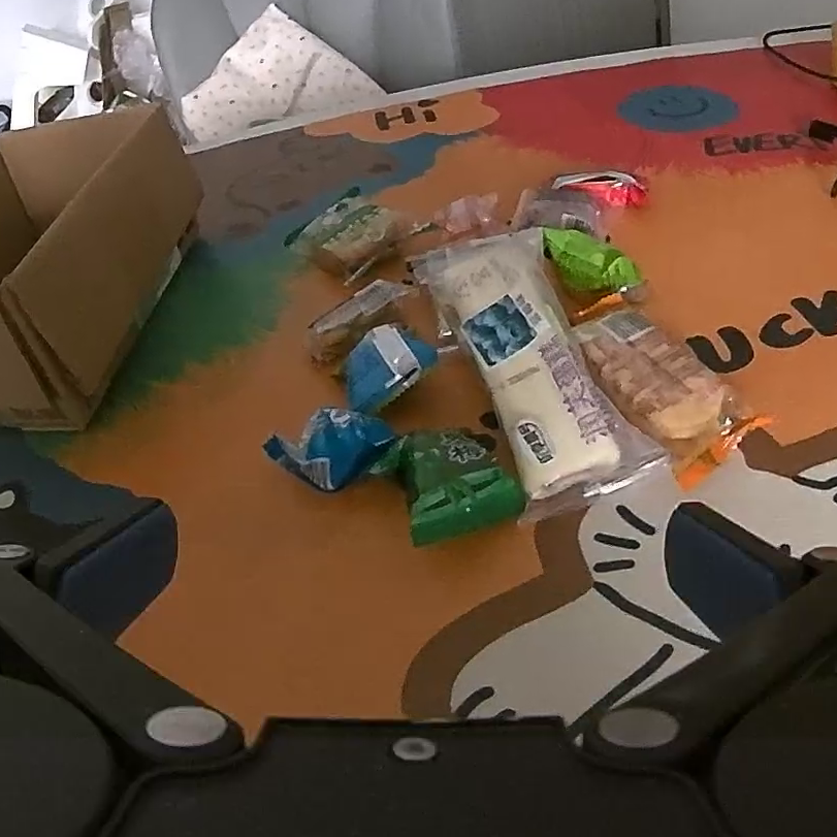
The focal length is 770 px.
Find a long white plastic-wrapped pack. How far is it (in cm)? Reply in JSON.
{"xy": [528, 363], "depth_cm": 31.1}
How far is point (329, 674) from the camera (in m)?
0.257
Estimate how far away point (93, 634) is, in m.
0.069
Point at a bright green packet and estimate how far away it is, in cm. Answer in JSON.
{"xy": [585, 257], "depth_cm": 37.8}
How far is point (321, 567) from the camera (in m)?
0.296
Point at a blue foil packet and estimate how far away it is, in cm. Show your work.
Position in the image: (334, 448)
Opposite edges: (308, 421), (362, 475)
Size in pixels = sqrt((362 - 308)^2 + (475 - 421)^2) = 76 px
Actual size: about 3.2 cm
Depth = focal length * actual size / size in pixels = 770 * 3.2 / 76 = 32.4 cm
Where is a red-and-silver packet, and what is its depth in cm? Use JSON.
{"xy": [596, 185], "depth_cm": 45.2}
